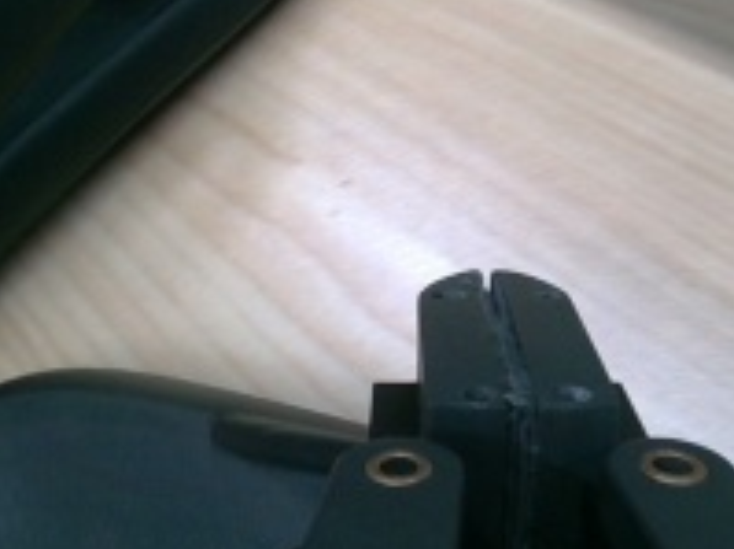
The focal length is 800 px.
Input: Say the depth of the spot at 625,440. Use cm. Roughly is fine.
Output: 8
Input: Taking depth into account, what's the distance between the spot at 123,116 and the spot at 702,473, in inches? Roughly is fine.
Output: 6
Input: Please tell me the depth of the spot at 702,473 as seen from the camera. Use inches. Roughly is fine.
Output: 3
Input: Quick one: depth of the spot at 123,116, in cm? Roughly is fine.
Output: 19
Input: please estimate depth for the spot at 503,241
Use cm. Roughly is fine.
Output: 17
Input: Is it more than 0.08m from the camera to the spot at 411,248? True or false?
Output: True
